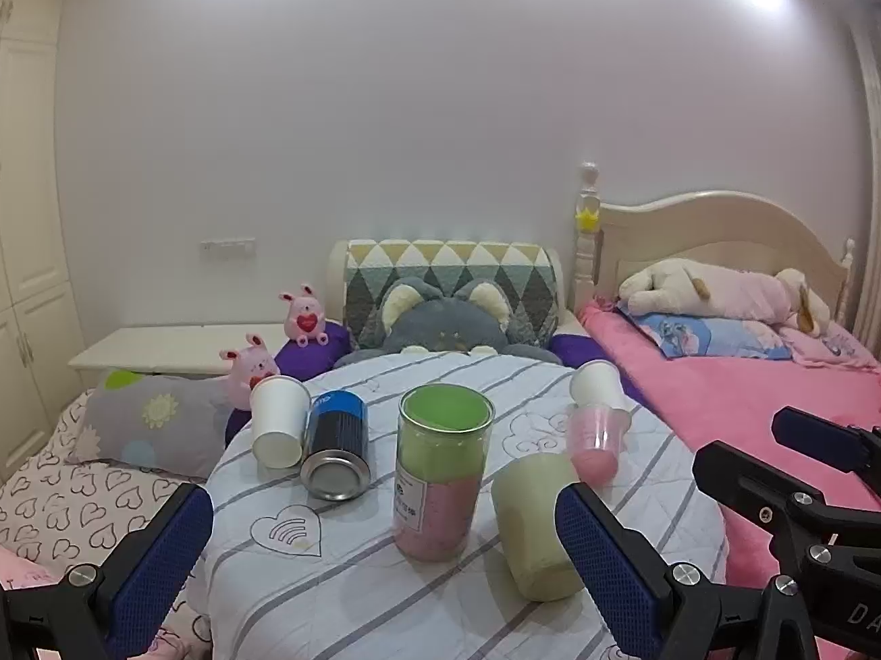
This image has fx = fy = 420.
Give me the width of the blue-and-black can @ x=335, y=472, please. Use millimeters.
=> 58 mm
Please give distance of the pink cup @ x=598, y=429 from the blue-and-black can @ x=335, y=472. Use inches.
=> 10 in
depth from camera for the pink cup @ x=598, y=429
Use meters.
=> 0.37 m
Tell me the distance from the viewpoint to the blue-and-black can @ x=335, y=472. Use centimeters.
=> 36 cm
